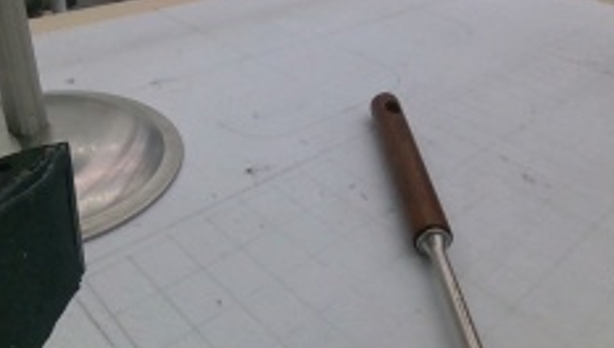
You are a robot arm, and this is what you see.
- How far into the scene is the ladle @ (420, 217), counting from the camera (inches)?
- 9.9 inches
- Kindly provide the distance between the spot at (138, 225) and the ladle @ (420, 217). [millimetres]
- 123 millimetres
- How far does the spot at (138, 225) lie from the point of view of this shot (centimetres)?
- 25.2 centimetres
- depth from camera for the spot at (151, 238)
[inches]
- 9.7 inches
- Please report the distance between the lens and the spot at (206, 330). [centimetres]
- 20.7 centimetres
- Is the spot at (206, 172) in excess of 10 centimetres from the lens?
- yes
